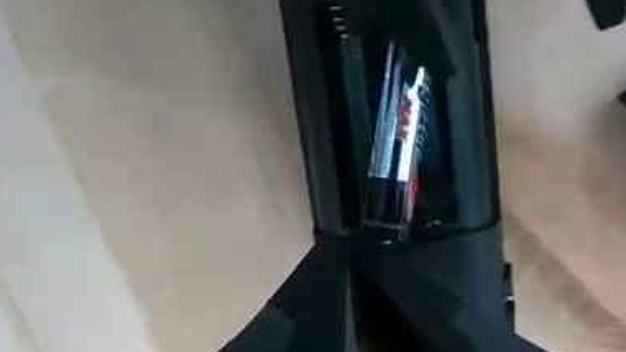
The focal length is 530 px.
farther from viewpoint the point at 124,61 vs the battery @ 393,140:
point at 124,61
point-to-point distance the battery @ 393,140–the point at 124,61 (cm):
7.4
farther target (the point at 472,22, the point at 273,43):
point at 273,43
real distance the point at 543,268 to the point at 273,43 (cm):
8.4
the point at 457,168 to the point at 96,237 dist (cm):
10.1
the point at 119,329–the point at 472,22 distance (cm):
12.7
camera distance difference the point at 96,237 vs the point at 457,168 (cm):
4.2
